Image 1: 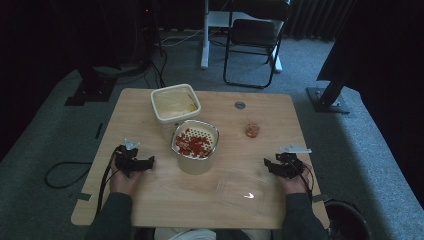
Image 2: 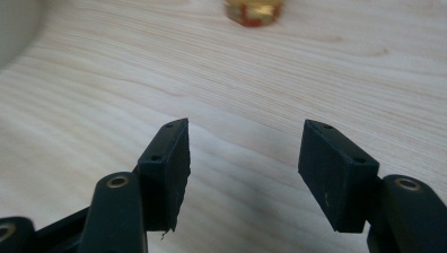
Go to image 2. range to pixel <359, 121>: 15cm.
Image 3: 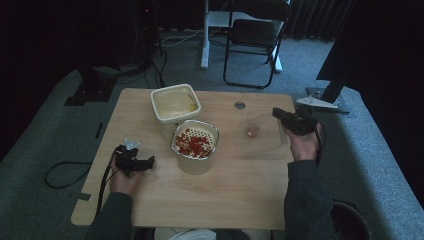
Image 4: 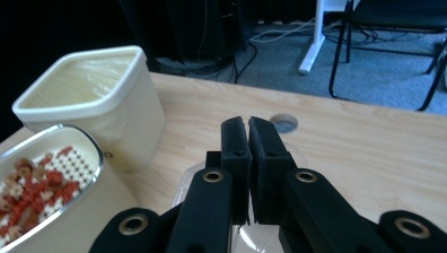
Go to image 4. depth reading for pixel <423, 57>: 145cm.
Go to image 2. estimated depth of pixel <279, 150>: 14cm.
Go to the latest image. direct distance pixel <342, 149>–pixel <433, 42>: 173cm.
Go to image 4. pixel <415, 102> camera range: 122cm.
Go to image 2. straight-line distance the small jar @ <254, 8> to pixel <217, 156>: 12cm.
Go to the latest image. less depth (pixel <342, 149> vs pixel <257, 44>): Pixel <342, 149>.
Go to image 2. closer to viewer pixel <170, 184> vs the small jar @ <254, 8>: Pixel <170, 184>.
